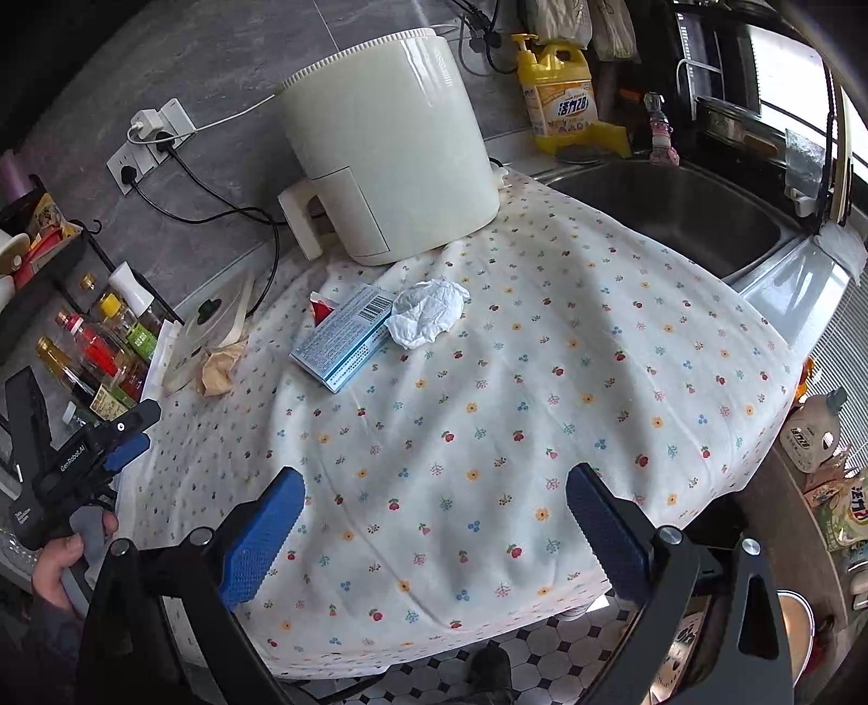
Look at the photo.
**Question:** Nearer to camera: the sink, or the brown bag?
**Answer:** The brown bag is nearer the lens.

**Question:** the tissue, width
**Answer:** 2.9 inches

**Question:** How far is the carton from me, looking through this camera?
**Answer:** It's roughly 11.2 inches from the lens.

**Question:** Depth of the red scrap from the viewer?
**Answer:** That's 13.2 inches.

